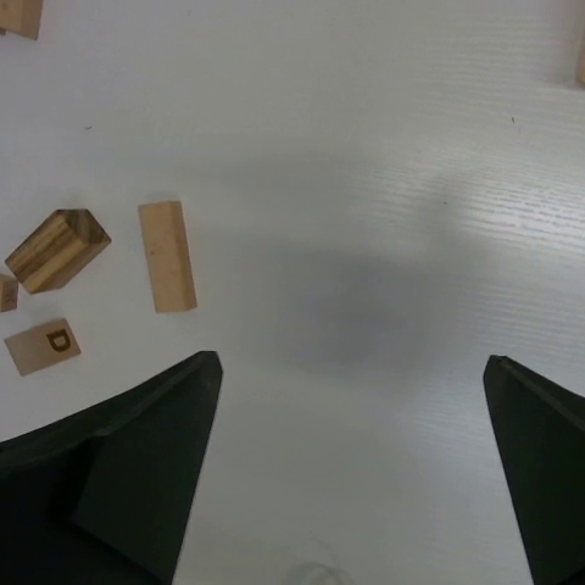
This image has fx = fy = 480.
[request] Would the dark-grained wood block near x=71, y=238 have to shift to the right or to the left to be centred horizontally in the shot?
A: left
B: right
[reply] B
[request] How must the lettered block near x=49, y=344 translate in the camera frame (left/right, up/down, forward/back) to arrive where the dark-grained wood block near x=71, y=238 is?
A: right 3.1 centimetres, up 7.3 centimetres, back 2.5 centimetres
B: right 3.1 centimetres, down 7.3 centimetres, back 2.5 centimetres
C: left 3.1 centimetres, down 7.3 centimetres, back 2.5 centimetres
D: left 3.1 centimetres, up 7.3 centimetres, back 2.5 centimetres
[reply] A
